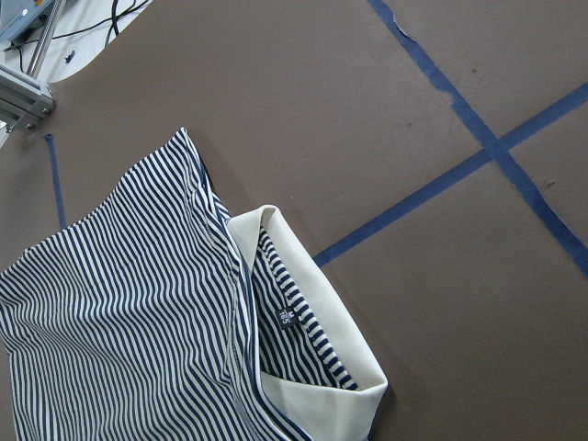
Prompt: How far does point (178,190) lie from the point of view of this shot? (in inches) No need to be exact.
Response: 16 inches

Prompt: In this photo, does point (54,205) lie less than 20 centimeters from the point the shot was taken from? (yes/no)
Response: no

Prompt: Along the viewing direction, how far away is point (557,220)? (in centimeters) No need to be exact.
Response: 25 centimeters

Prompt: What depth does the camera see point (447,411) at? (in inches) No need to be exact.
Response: 10 inches

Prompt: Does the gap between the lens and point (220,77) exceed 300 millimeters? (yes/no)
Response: yes

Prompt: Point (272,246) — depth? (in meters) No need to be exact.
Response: 0.32 meters

